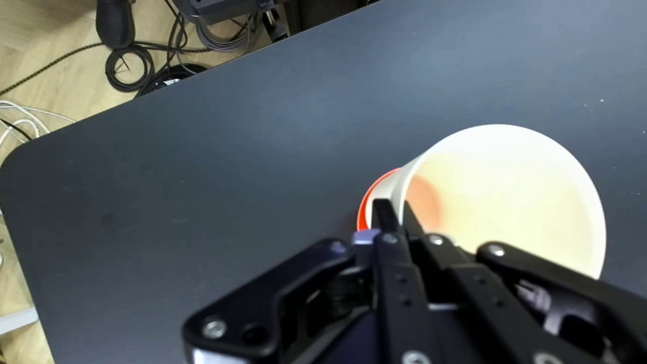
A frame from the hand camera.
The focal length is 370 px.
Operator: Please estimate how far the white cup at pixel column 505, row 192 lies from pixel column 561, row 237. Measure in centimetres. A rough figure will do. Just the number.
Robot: 4
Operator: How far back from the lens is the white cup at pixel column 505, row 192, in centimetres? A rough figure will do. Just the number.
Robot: 21
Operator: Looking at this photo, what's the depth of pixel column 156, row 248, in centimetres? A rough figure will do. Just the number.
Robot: 43
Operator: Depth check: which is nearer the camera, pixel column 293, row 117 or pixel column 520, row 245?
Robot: pixel column 520, row 245
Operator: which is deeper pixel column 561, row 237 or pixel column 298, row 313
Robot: pixel column 561, row 237
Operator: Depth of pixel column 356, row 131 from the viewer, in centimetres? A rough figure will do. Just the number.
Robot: 43
